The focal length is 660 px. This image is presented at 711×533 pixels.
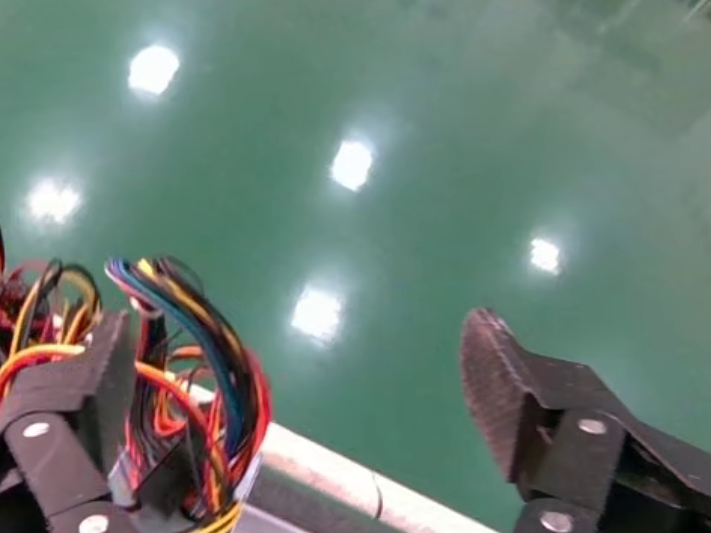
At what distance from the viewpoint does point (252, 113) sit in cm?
235.1

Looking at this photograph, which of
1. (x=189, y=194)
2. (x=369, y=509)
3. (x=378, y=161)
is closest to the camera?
(x=369, y=509)

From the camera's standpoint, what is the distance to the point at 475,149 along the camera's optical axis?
2.856 meters

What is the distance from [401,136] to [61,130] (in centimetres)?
132.2

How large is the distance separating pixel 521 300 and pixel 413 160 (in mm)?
678

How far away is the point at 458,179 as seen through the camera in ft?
8.738

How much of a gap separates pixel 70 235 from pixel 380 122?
55.27 inches

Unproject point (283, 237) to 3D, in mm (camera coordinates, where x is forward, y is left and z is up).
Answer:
(2026, 225, 89)

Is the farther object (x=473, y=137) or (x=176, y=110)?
(x=473, y=137)

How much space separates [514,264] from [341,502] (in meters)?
2.108

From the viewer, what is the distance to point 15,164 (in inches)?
67.88

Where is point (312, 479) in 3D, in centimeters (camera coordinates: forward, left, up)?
(44.8, 3.0, -14.8)

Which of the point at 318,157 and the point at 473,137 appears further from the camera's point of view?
the point at 473,137

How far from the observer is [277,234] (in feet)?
6.635

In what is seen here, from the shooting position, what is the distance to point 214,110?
226.5 centimetres

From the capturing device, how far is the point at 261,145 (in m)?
2.260

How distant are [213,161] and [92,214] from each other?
0.485 meters

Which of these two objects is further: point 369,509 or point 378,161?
point 378,161

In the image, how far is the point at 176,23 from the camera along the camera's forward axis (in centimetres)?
249.5

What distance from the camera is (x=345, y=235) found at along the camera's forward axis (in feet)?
7.095

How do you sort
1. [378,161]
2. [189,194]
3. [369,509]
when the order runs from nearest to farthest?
[369,509]
[189,194]
[378,161]

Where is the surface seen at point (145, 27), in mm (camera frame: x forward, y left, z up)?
(2385, 776, 881)

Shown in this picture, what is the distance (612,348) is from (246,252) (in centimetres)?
134.6
